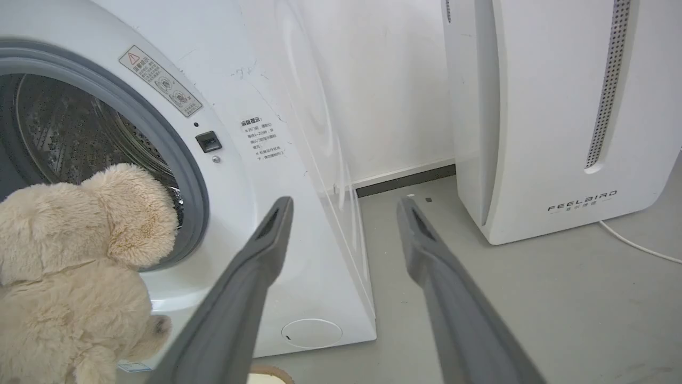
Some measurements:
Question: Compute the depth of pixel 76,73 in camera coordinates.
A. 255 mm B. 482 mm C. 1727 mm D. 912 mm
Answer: A

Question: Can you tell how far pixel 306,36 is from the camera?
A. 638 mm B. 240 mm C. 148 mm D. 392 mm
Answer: A

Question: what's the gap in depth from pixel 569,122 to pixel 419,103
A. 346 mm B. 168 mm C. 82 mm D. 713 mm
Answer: A

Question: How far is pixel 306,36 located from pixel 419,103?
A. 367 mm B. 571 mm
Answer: A

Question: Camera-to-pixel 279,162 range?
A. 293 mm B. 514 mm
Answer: A

